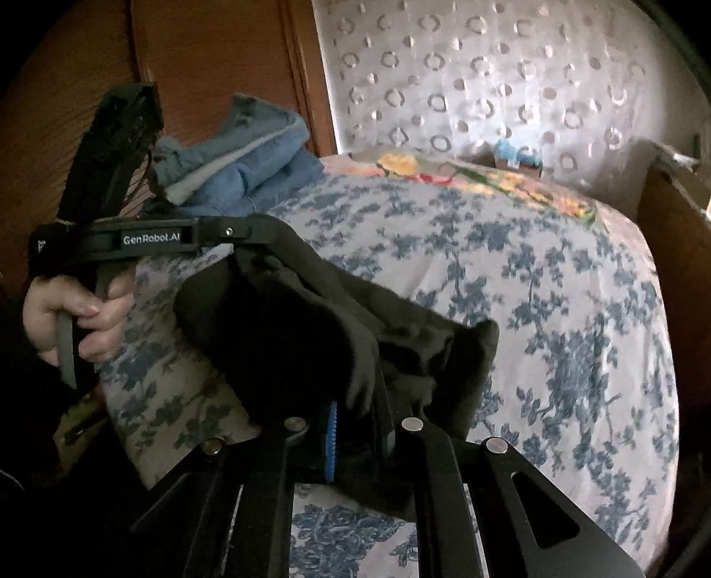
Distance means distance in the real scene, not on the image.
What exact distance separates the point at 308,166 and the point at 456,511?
46.2cm

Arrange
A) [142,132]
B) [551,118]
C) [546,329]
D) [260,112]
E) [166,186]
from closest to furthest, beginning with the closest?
[142,132]
[546,329]
[166,186]
[260,112]
[551,118]

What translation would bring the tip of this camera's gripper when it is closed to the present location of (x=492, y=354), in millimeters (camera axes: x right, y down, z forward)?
(84, -6, 23)

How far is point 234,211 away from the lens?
323 mm

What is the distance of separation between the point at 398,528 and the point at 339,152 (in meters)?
2.48

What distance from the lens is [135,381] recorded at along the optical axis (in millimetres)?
194

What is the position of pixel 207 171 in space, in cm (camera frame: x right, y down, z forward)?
(-17.6, -16.2, 27.9)

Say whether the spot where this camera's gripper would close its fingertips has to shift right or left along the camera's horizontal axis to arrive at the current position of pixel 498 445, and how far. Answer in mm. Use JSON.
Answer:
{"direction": "right", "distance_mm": 43}

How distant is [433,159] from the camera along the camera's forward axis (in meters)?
1.18

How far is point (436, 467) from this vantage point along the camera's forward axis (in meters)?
0.06

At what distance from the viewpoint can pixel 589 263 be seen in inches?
8.78

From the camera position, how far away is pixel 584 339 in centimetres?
16.5

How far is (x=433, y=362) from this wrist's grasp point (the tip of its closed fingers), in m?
0.06

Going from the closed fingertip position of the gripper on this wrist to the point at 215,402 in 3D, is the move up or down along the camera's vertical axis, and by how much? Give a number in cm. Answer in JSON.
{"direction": "down", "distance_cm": 3.5}

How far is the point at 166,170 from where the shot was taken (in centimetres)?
24.8

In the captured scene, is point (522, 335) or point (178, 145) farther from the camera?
point (178, 145)

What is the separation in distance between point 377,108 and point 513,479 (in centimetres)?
222.9

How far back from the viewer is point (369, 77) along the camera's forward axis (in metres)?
1.52

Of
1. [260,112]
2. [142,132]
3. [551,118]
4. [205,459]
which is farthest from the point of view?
[551,118]

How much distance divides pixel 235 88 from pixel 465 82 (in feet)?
4.63

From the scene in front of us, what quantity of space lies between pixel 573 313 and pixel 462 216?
0.573 ft

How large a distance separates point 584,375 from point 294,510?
0.698ft

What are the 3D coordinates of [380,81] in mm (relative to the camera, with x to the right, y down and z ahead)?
(206, -1595, 1519)

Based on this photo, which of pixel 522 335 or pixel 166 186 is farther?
pixel 166 186

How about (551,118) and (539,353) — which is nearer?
(539,353)

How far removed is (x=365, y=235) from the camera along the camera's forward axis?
29.5 cm

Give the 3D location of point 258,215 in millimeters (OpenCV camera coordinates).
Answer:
(-71, -67, 197)
